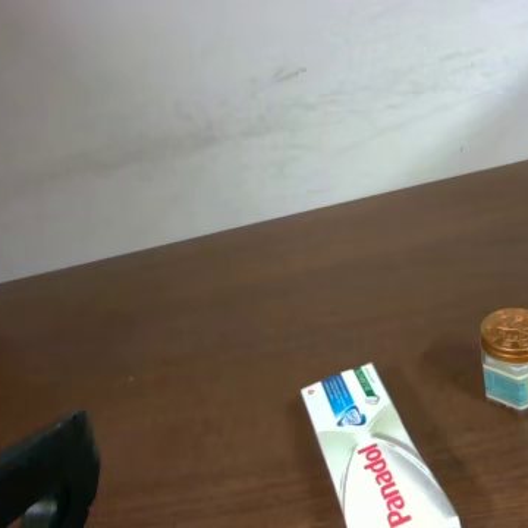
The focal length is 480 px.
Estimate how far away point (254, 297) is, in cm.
48.4
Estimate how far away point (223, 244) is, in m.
0.614
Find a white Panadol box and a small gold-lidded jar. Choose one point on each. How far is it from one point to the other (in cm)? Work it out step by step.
White Panadol box: at (390, 493), depth ≈ 23.4 cm
Small gold-lidded jar: at (514, 329), depth ≈ 27.7 cm
Gap across the image ≈ 10.8 cm
Depth gap = 27.7 - 23.4 = 4.3 cm
Total distance = √(gap across the image² + depth gap²) = √(10.8² + 4.3²) = 11.6 cm
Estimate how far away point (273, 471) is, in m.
0.298
